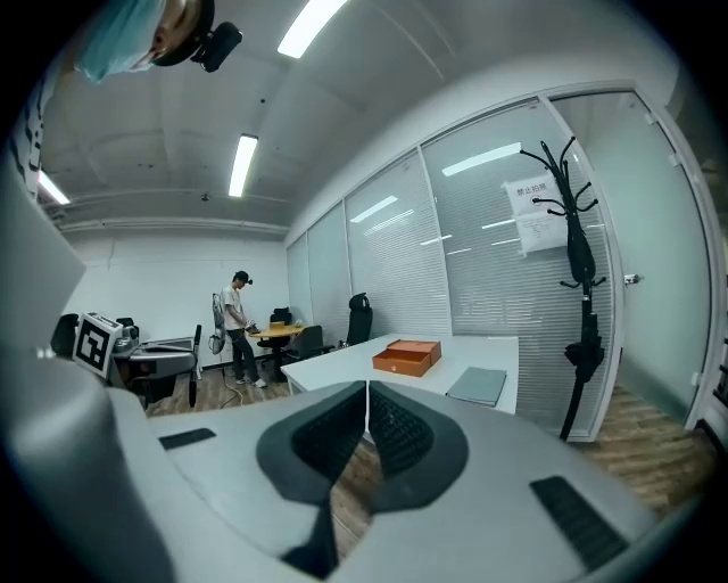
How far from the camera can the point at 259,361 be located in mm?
3154

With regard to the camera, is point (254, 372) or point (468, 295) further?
point (254, 372)

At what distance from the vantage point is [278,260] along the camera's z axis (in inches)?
143.28

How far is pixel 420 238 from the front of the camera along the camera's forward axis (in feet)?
4.360

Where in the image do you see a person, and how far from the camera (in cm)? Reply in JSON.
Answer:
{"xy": [239, 325], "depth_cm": 195.8}

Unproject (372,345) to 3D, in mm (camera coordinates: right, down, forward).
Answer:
(44, 368, 1208)

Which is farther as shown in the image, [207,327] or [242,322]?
[207,327]

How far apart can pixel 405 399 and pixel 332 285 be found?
227.1cm

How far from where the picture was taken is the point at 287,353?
238.1 cm

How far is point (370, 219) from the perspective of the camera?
5.659 feet

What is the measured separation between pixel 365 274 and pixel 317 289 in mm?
1101

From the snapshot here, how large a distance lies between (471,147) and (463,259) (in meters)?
0.873

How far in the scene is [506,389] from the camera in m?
0.398

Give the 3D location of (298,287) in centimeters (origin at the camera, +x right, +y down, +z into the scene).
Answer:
(-131.7, -13.7, 320.5)

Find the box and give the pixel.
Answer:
(408, 358)

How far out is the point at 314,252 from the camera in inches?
104.22

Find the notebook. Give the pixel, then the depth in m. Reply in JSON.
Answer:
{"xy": [479, 386], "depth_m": 0.451}

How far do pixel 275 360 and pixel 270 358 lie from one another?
0.815 m

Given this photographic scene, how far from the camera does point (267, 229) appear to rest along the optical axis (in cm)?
321.3

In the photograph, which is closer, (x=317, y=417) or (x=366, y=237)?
(x=317, y=417)
